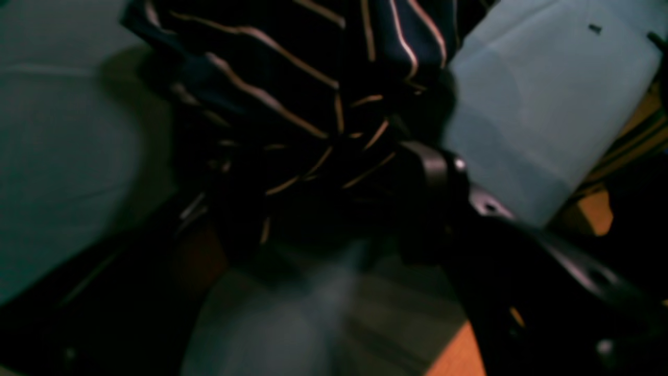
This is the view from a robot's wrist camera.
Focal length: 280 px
Q1. Where along the depth axis is the spot at pixel (358, 343), counting from the camera?
A1. Somewhere near 17.6 cm.

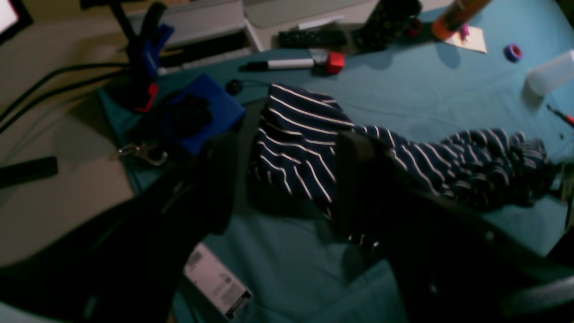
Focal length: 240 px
Q2. Where along the depth axis is the spot at pixel (88, 191), counting from the camera?
A2. Somewhere near 36.1 cm.

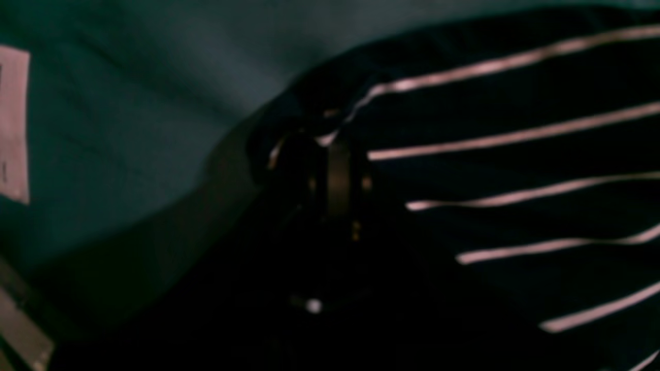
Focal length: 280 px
Q3. Where along the depth axis is the spot at pixel (128, 241), counting from the camera?
A3. Somewhere near 13.5 cm.

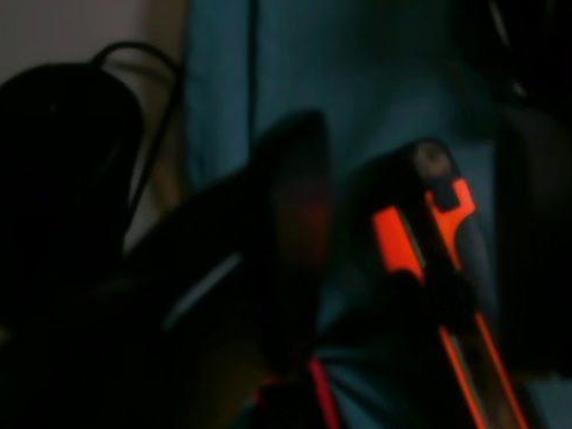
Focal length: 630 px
Q4. Where along the depth axis is the spot at pixel (463, 4), counting from the camera?
A4. Somewhere near 25.2 cm.

